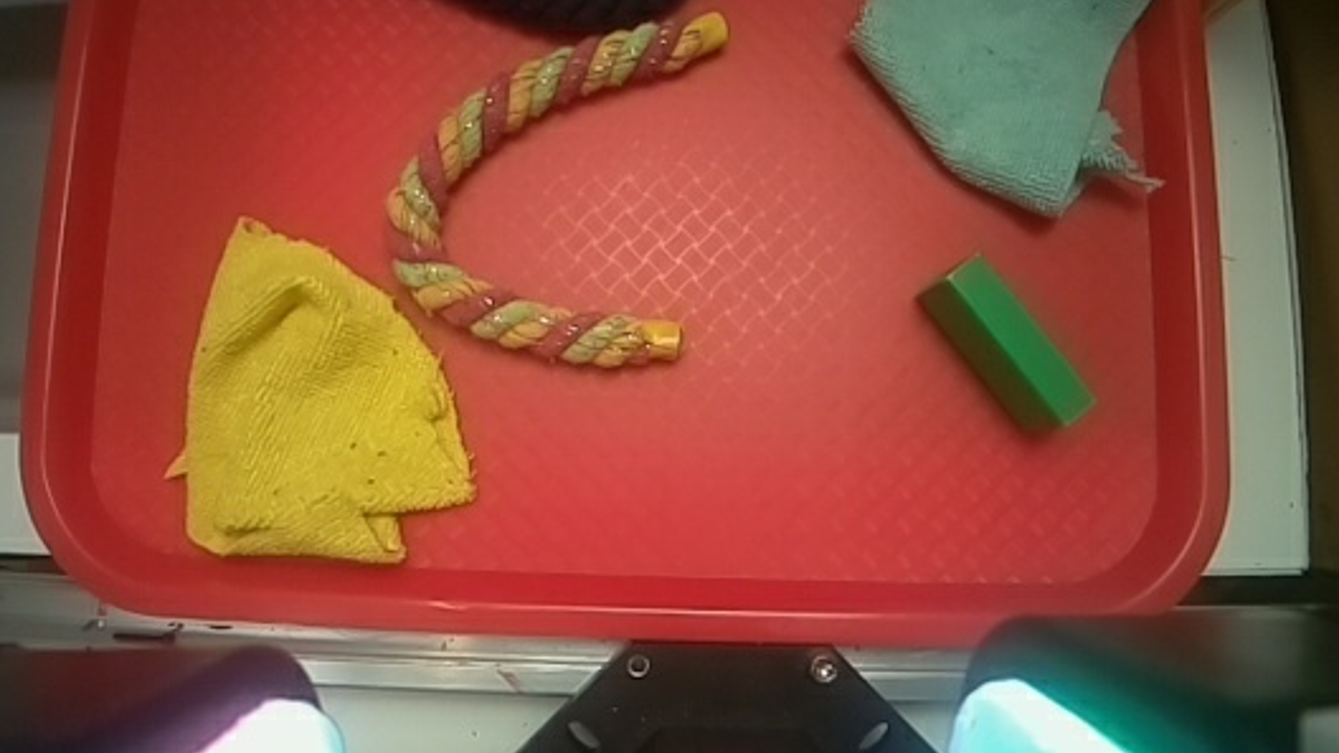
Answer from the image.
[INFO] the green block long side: 6.0 cm
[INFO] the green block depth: 25.7 cm
